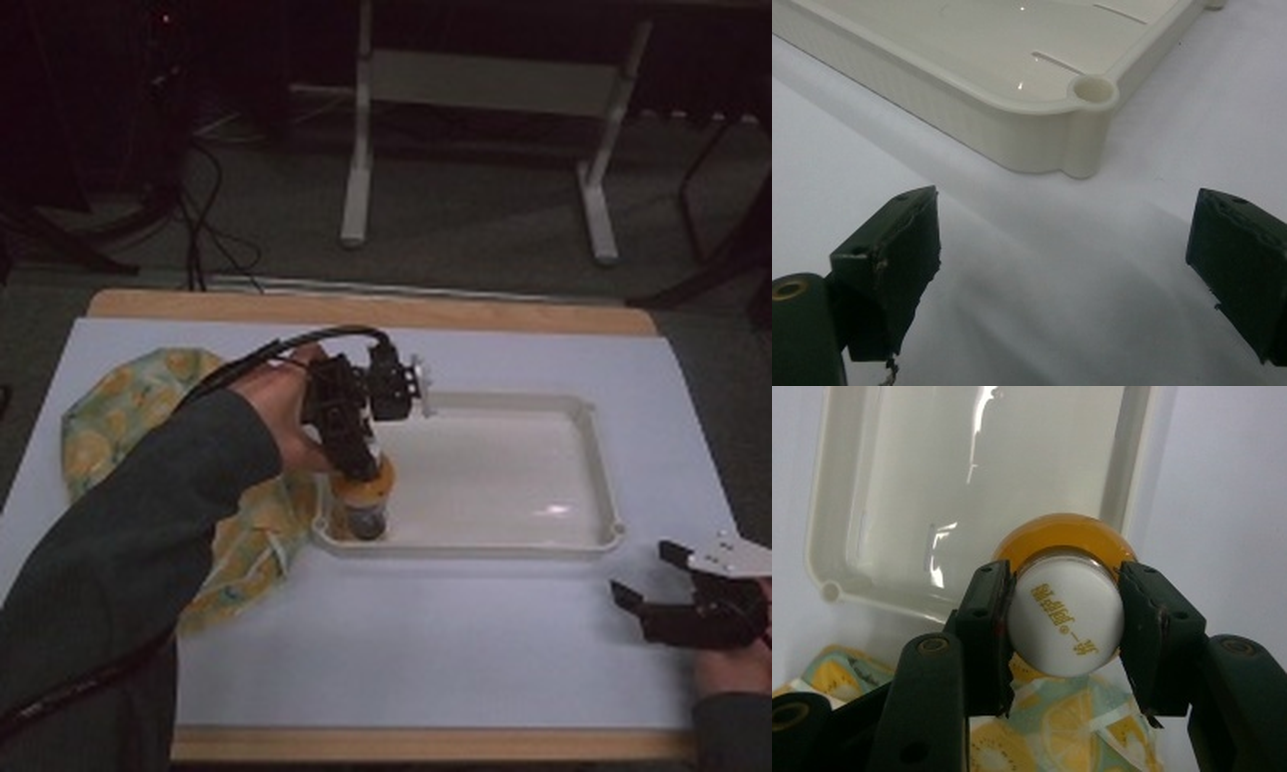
estimated depth of pixel 891,573 (centimeters): 26.6
greater camera distance (the small bottle at 1064,595, pixel 843,432): pixel 843,432
pixel 795,410 depth from viewpoint (centimeters): 26.9
straight-line distance pixel 1169,457 to the small bottle at 1064,595 (centimeters): 18.7
